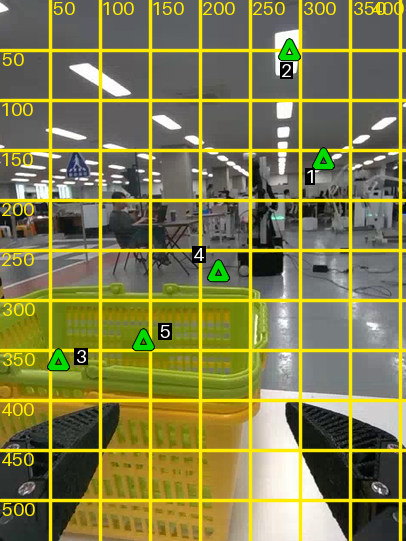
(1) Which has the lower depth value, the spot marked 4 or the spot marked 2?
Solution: the spot marked 2
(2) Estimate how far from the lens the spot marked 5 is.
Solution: 0.52 meters
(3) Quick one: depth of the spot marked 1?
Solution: 8.72 meters
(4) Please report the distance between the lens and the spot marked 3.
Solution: 0.54 meters
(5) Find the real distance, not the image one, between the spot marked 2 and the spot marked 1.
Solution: 5.36 meters
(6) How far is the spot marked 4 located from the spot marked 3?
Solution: 4.46 meters
